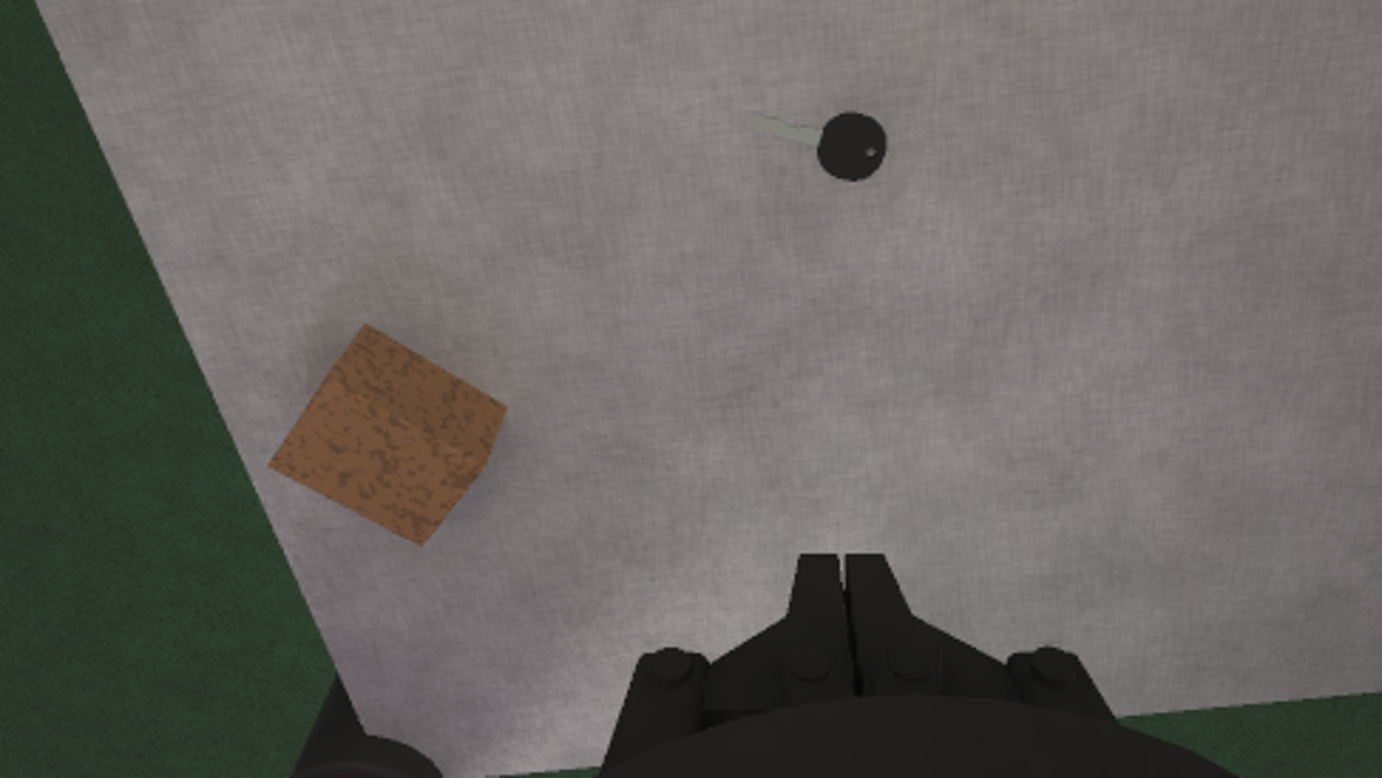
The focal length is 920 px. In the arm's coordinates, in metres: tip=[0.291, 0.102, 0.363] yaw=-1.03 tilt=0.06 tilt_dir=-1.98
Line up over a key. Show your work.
Key: pixel (835, 143)
Spot straight below the gripper: (758, 85)
Gap right in the picture ≈ 0.031 m
Gap up in the picture ≈ -0.024 m
Picture right, in the arm's axes = (cos(yaw), sin(yaw)) = (cos(-1.03), sin(-1.03)) = (0.515, -0.857)
Picture up, in the arm's axes = (-sin(yaw), cos(yaw)) = (0.857, 0.515)
Move = gap right · picture right + gap up · picture up = 0.031 · (0.515, -0.857) + (-0.024) · (0.857, 0.515) = (-0.005, -0.039) m
New position = tip + move = (0.291, 0.102) + (-0.005, -0.039) = (0.286, 0.063) m
Distance to move = √((-0.005)² + (-0.039)²) = 0.039 m
Lined up before moving (within 0.02 m)? 0.039 ≥ 0.02, so no
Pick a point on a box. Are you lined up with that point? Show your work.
Box: pixel (393, 435)
Spot straight below the gripper: (758, 85)
Gap right in the picture ≈ -0.154 m
Gap up in the picture ≈ -0.128 m
Picture right, in the arm's axes = (cos(yaw), sin(yaw)) = (cos(-1.03), sin(-1.03)) = (0.515, -0.857)
Picture up, in the arm's axes = (-sin(yaw), cos(yaw)) = (0.857, 0.515)
Move = gap right · picture right + gap up · picture up = -0.154 · (0.515, -0.857) + (-0.128) · (0.857, 0.515) = (-0.189, 0.066) m
New position = tip + move = (0.291, 0.102) + (-0.189, 0.066) = (0.102, 0.168) m
Distance to move = √((-0.189)² + 0.066²) = 0.200 m
Lined up (within 0.02 m)? 0.200 ≥ 0.02, so no
